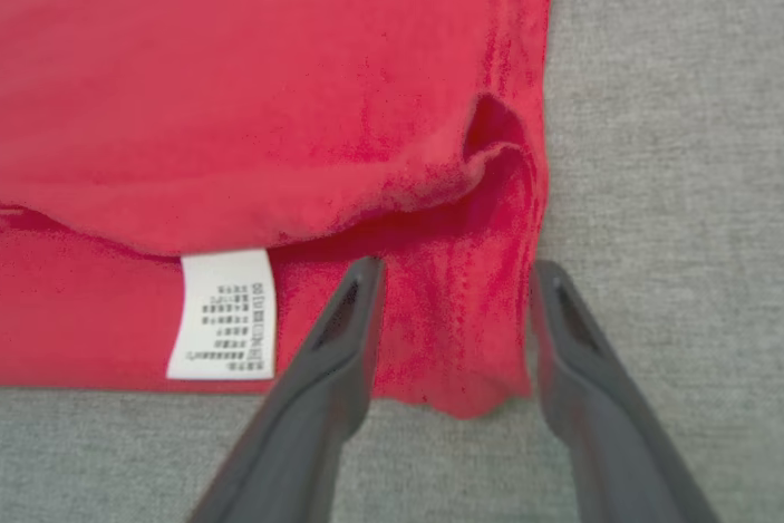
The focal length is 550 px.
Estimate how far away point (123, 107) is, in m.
0.18
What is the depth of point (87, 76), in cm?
19.8
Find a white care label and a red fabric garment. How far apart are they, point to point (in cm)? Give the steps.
White care label: at (230, 299), depth ≈ 13.2 cm
Red fabric garment: at (215, 63), depth ≈ 18.4 cm
Gap in the image plane ≈ 8.0 cm
Depth gap = 18.4 - 13.2 = 5.2 cm
Distance = √(gap in the image plane² + depth gap²) = √(8.0² + 5.2²) = 9.5 cm
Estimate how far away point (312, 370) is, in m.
0.08
